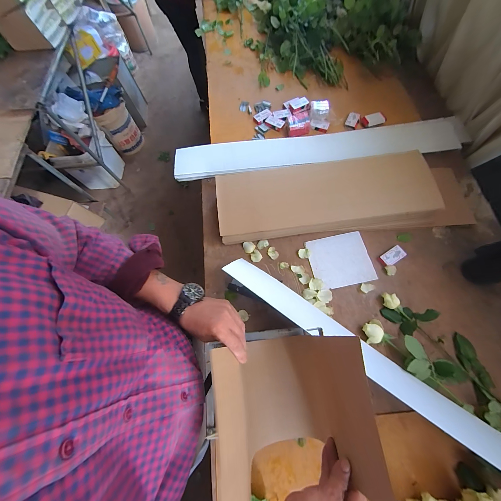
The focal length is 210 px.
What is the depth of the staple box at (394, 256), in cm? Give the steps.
Endpoints: (382, 264), (402, 249)
Real span: about 7.5 cm
Span in pixels = sqrt((402 - 382)^2 + (264 - 249)^2) = 25 px
Distance from the camera = focal length * real span / span in pixels = 210 * 7.5 / 25 = 63.0 cm
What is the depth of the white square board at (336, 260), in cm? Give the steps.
Endpoints: (311, 268), (369, 255)
Real span: about 17.7 cm
Span in pixels = sqrt((369 - 311)^2 + (268 - 255)^2) = 59 px
Distance from the camera = focal length * real span / span in pixels = 210 * 17.7 / 59 = 63.0 cm
